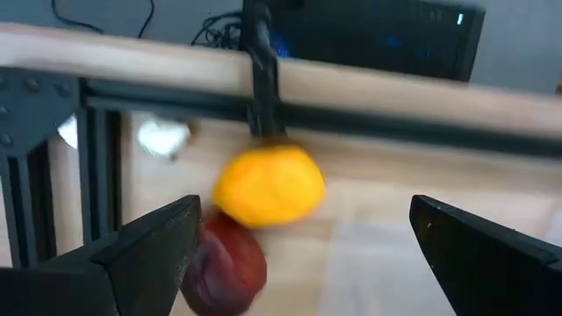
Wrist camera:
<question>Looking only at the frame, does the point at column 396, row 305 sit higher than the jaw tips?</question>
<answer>No</answer>
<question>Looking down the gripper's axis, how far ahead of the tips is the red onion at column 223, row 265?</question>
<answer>5.6 cm</answer>
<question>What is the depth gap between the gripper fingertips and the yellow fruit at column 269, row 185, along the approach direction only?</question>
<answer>6.2 cm</answer>
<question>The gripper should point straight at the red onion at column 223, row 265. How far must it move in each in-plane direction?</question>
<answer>Left 5.0 cm, then down 7.4 cm</answer>
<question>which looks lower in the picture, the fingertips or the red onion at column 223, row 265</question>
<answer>The red onion at column 223, row 265</answer>
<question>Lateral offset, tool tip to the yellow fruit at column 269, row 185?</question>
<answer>Left 1.9 cm</answer>
